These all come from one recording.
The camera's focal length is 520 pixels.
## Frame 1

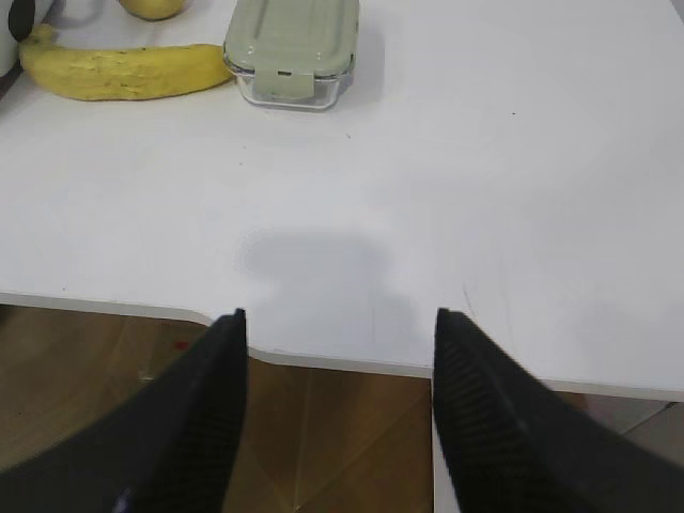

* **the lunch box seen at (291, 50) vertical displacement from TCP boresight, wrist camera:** 3.6 cm up
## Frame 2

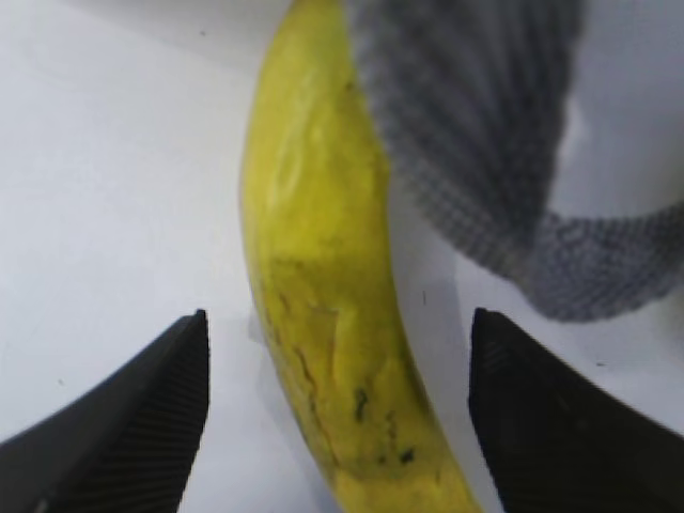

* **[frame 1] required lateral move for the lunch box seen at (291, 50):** Left
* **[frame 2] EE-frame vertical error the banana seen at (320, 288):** 1.6 cm up
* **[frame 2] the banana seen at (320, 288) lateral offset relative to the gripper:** 0.4 cm left
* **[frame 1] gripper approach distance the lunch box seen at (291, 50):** 34.1 cm
